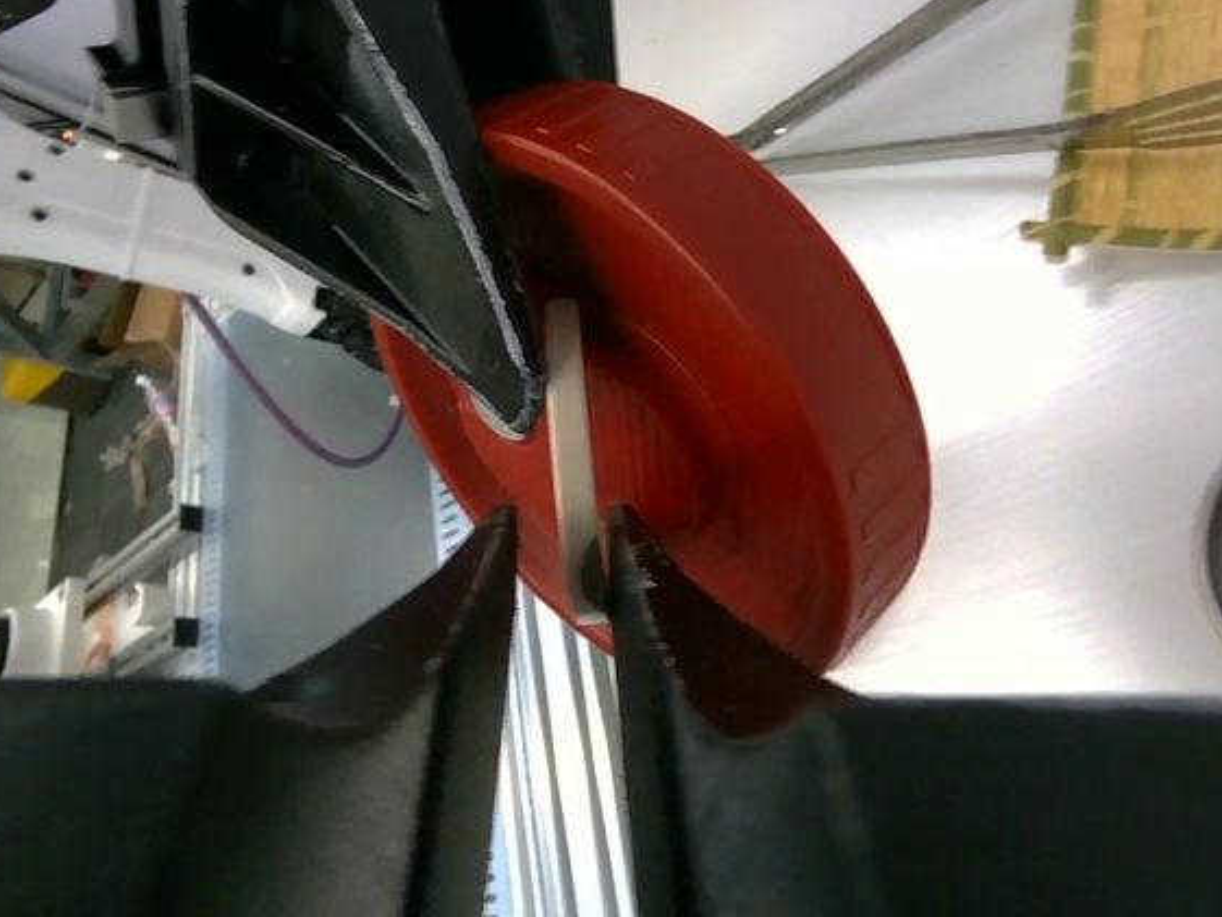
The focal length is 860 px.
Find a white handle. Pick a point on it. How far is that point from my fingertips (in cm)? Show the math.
Where the fingertips would meet: at (558, 517), depth ≈ 14.9 cm
White handle: at (567, 438), depth ≈ 12.8 cm
Ahead = object depth - fingertip depth = 12.8 - 14.9 = -2.1 cm
Right of the fingertips ≈ 0.2 cm
Down from the fingertips ≈ -1.5 cm
Total distance = sqrt(ahead^2 + right^2 + down^2) = sqrt((-2.1)^2 + 0.2^2 + (-1.5)^2) = 2.6 cm
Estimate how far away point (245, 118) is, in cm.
14.8
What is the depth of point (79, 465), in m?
3.94
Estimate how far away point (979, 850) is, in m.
0.03
